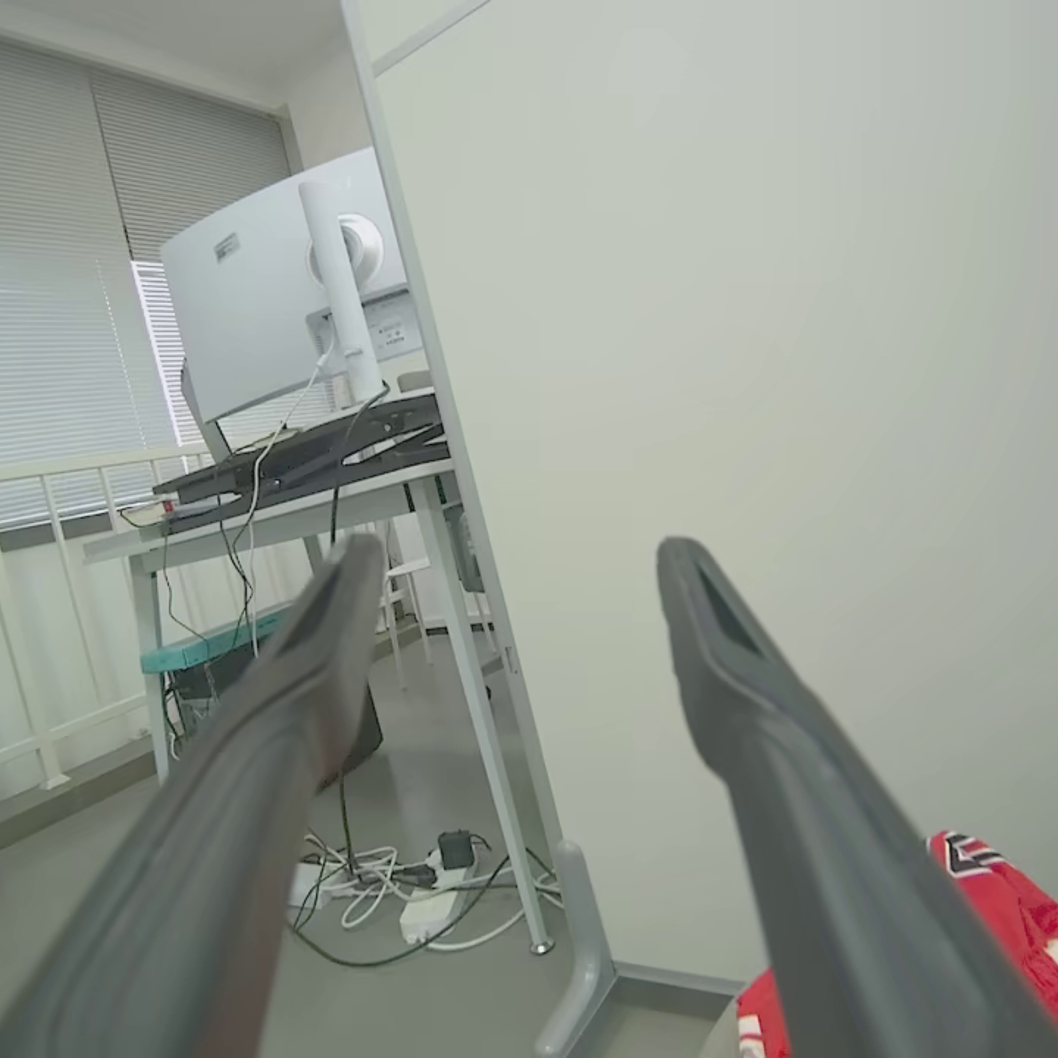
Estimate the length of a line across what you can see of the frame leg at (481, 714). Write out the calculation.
Actual span: about 74.8 cm
Edge pixels: (420, 479), (544, 952)
Apparent span = sqrt((544 - 420)^2 + (952 - 479)^2) = 489 px
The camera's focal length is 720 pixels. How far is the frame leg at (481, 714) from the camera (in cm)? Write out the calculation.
Distance = focal length * actual span / apparent span = 720 * 74.8 / 489 = 110.1 cm
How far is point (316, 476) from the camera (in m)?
1.15
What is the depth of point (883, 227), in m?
0.62
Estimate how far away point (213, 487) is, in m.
1.38
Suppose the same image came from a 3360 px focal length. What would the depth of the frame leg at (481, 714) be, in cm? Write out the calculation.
Distance = focal length * actual span / apparent span = 3360 * 74.8 / 489 = 514.0 cm
